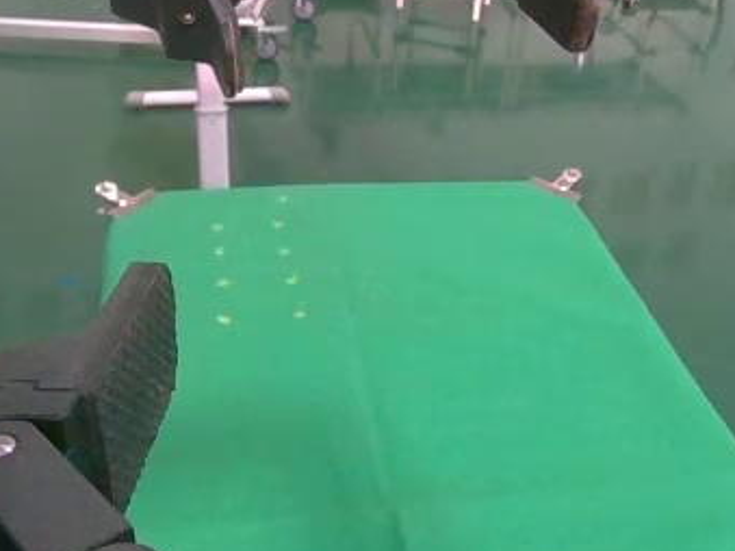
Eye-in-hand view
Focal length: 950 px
1. If I'm looking through this camera, how far away is pixel <311, 500>? Use inches. No need to be exact. Just the number.
32
2. What distance is pixel <423, 276> from the camera at? Use inches. No need to be exact. Just the number.
41
3. From where this photo was taken, how far away is pixel <213, 493>? Use inches. No need to be exact. Just the number.
32
4. In this photo, does pixel <699, 424> lie less than 17 inches from the point the shot was taken from? (yes/no)
no
5. camera distance: pixel <454, 513> less than pixel <499, 259>? (yes/no)
yes
6. For this image, determine the depth of pixel <662, 526>. Use inches. No need to be exact. Just the number.
30
7. Pixel <699, 424> and pixel <499, 259>: distance? Use inches. No need to be exact. Just the number.
12
8. Measure the straight-line distance from pixel <213, 493> to pixel <423, 276>. Use inches. No need to be exact. Just the number.
14
